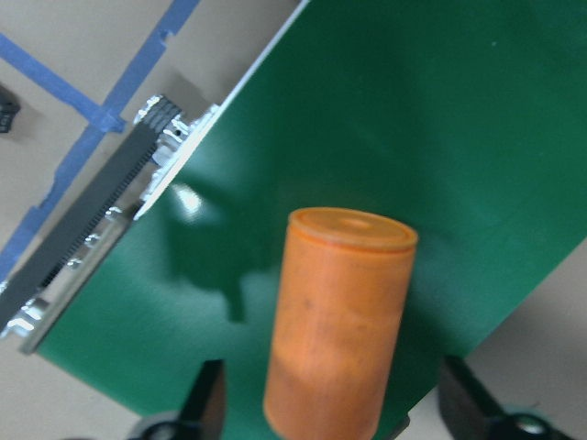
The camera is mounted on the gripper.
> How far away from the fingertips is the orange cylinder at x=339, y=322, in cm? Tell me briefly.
Measured from the fingertips, the orange cylinder at x=339, y=322 is 2.9 centimetres away.
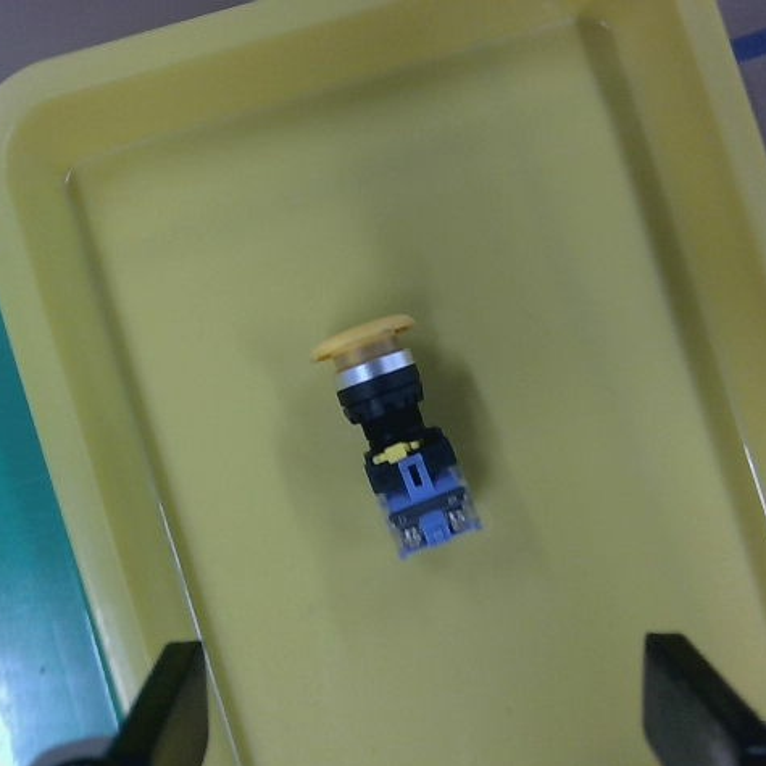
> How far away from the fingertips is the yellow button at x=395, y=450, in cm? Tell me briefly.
Measured from the fingertips, the yellow button at x=395, y=450 is 9.3 centimetres away.
